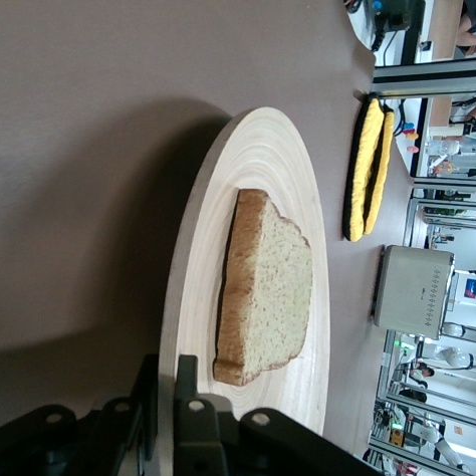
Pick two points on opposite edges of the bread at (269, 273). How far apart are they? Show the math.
Real size ~ 9.7 cm
Endpoints: (256, 376), (277, 211)
Size in the image = sqrt((277 - 256)**2 + (376 - 211)**2) = 166 px
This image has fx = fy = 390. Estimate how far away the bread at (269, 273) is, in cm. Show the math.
Depth = focal length * real size / size in the image = 390 * 9.7 / 166 = 22.8 cm
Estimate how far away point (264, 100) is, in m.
0.315
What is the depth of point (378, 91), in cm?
63.3
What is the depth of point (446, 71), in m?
0.580
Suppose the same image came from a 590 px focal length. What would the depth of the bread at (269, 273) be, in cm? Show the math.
Depth = focal length * real size / size in the image = 590 * 9.7 / 166 = 34.5 cm
